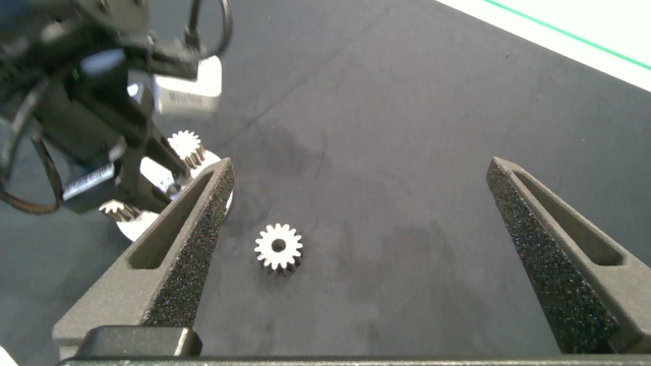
[request] need width of the silver gear near x=279, y=249
Answer in mm.
[reply] 48mm.
[request] How far from the smaller gear near x=123, y=212 is the silver gear near x=279, y=249, in mm?
[reply] 180mm.
[request] What distance is the silver gear near x=279, y=249 from the camera at, in mm?
[reply] 367mm.
